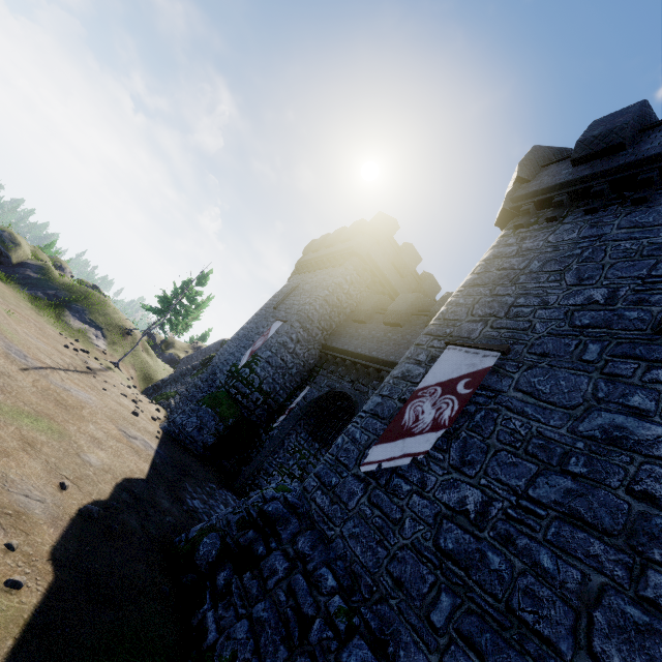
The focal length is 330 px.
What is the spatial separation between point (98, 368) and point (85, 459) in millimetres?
11477

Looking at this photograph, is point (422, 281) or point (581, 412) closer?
point (581, 412)

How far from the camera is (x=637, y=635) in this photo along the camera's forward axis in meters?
3.44

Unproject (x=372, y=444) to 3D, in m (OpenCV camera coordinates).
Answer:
(1.00, 2.70, 7.90)

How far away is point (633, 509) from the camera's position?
164 inches

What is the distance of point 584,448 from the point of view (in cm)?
499

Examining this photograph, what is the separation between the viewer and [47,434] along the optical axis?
807cm

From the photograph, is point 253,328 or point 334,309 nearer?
point 334,309

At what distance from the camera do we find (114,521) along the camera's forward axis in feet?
23.2

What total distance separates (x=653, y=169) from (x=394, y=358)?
368 inches

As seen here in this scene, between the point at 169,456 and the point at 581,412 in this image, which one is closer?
the point at 581,412

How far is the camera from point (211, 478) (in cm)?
1442

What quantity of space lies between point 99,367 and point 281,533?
53.5 feet

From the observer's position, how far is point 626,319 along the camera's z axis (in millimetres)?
6062

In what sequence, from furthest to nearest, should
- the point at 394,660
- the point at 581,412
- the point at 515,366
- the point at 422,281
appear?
the point at 422,281, the point at 515,366, the point at 581,412, the point at 394,660

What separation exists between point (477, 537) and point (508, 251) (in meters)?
8.18

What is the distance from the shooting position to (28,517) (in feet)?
18.2

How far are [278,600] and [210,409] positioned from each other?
11856mm

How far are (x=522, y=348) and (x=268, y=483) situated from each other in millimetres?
13626

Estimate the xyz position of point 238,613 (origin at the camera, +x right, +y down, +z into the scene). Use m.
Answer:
(-1.66, 5.06, 5.93)

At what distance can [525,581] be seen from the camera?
4316 mm

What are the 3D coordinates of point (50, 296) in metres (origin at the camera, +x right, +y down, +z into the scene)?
(-19.85, -2.45, 23.39)

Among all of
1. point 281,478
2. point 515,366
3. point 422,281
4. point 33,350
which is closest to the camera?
point 515,366
